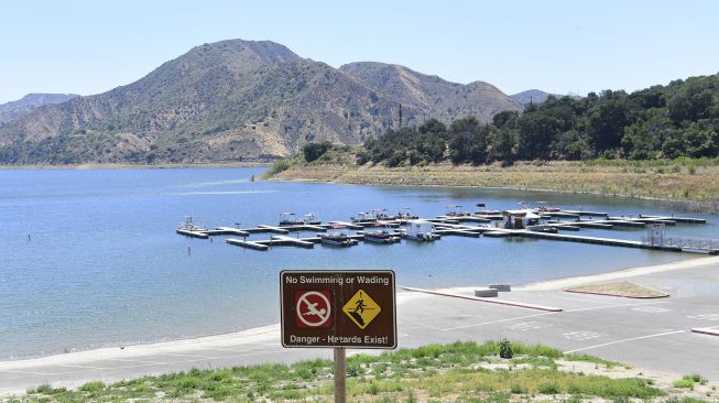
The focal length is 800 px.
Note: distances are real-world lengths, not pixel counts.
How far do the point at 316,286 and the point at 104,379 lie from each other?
22.3m

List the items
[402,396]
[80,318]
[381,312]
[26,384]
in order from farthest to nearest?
1. [80,318]
2. [26,384]
3. [402,396]
4. [381,312]

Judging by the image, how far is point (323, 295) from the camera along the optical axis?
8500 mm

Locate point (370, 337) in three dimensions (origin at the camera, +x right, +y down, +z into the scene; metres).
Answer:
(0.12, 1.43, 8.41)

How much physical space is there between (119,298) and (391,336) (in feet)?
153

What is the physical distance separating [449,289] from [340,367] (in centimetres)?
4111

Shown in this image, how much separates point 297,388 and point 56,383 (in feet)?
36.0

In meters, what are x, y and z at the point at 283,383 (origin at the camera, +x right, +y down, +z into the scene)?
(-2.14, 5.14, 22.55)

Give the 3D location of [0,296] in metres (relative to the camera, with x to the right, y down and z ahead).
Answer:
(-24.69, 6.55, 55.03)

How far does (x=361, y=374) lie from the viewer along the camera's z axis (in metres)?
23.7

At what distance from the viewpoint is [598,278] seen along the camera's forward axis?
2099 inches

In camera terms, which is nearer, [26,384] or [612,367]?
[612,367]

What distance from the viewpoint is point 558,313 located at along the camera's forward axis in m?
37.5

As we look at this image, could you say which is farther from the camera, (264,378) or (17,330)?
(17,330)

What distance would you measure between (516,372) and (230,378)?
8444mm

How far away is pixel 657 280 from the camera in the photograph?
161 ft

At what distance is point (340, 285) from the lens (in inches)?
333

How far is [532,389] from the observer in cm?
1862

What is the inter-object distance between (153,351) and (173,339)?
4.42 meters

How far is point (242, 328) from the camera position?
40.3m

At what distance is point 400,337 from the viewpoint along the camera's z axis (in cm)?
3450

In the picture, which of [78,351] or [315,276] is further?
[78,351]

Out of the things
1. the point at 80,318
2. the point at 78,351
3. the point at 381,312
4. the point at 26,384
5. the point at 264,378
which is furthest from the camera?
the point at 80,318
